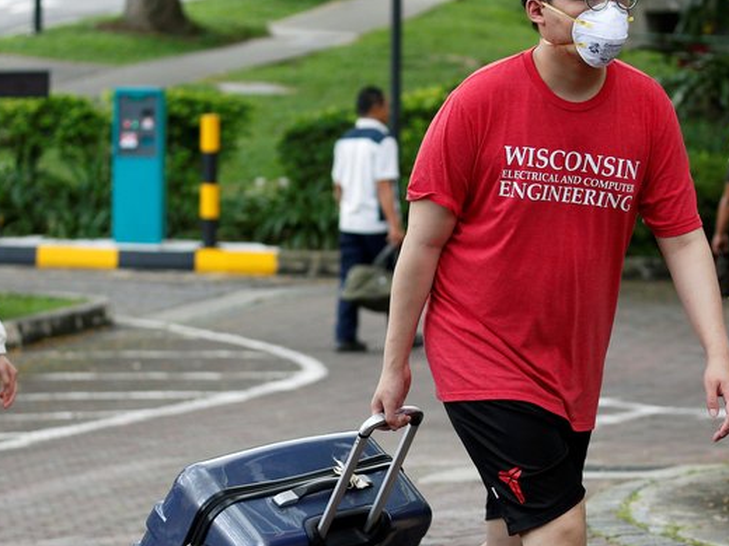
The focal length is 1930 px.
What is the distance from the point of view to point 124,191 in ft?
63.0

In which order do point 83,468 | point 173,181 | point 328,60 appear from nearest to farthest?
1. point 83,468
2. point 173,181
3. point 328,60

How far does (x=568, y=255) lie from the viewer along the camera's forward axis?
4.39 m

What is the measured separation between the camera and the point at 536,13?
14.5 feet

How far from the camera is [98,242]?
64.2 feet

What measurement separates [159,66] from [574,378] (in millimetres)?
26409

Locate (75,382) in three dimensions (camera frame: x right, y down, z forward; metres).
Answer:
(-1.94, 0.74, 12.84)

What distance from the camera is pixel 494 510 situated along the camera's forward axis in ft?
14.8

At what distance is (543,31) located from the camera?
442cm

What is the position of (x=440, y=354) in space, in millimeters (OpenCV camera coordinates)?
(177, 191, 4492)

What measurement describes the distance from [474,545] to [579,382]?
295 cm

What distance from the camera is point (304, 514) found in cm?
437

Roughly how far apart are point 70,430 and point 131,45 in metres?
21.6

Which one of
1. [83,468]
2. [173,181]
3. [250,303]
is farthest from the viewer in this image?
[173,181]

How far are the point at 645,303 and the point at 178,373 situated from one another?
479 cm

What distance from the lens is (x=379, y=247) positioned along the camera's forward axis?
14.1 meters

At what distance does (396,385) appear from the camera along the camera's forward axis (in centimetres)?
442

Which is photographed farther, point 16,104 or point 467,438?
point 16,104

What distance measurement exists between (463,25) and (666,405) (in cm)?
2238

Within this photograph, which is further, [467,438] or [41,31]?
[41,31]

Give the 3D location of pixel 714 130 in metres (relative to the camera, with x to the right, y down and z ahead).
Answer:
(3.75, -1.52, 21.03)

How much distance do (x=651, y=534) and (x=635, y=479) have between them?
145 cm
